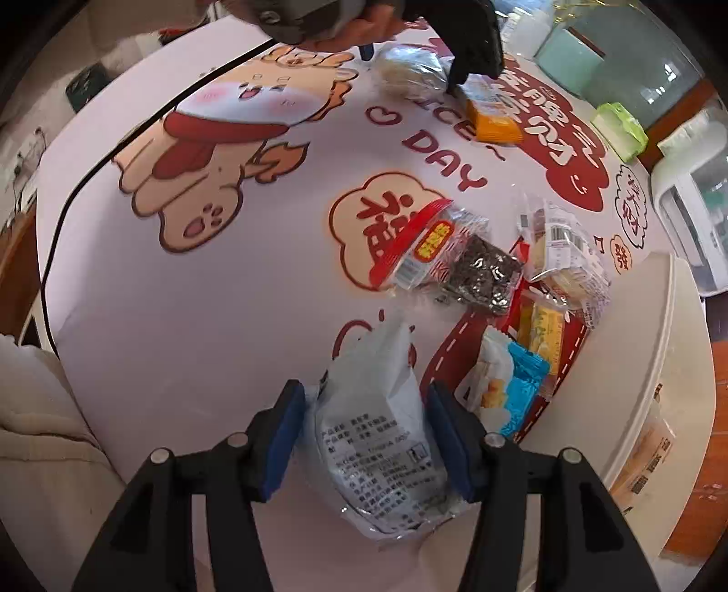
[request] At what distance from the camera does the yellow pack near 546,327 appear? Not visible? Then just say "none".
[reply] 14.7 cm
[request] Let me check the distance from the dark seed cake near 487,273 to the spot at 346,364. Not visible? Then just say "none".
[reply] 9.7 cm
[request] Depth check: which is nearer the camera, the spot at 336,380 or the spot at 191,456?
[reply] the spot at 191,456
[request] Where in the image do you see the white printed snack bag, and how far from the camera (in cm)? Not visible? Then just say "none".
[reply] 381,436, 9.0 cm
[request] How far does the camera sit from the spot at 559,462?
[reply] 6.0 cm
